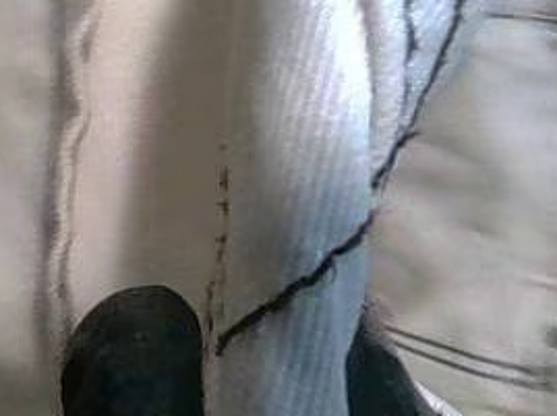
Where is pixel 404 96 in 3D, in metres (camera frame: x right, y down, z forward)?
(0.009, -0.008, 0.067)

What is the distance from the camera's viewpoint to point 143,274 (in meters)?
0.104

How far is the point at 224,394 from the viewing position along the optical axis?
0.197ft

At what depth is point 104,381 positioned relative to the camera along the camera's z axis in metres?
0.065

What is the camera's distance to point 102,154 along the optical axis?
11.0cm

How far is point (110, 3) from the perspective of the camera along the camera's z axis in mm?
115

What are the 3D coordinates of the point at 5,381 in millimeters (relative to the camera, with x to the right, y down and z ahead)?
(-36, 23, 106)

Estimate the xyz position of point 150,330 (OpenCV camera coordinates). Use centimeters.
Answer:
(-1.1, 1.0, 6.9)

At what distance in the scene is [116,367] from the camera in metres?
0.065

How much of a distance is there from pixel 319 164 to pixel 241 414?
0.060 feet

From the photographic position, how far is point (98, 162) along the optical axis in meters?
0.110

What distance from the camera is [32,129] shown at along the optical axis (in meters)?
0.116

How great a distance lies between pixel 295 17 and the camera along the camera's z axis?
0.199ft
